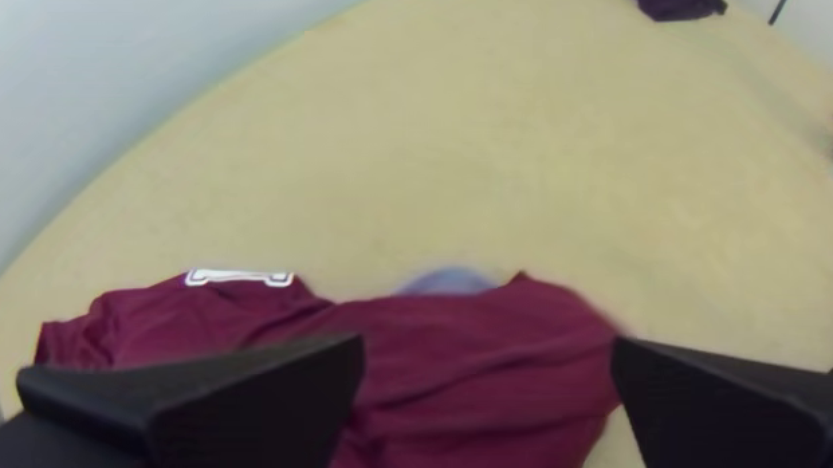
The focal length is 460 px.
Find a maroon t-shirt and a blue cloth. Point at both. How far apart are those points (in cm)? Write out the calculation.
Maroon t-shirt: pixel (472, 451), depth ≈ 25.5 cm
Blue cloth: pixel (454, 280), depth ≈ 36.9 cm
Gap across the image ≈ 9.3 cm
Depth gap = 36.9 − 25.5 = 11.4 cm
Straight-line distance = √(gap across the image² + depth gap²) = √(9.3² + 11.4²) = 14.7 cm
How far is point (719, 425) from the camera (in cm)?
6.6
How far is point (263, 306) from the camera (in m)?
0.323
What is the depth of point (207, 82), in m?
0.493
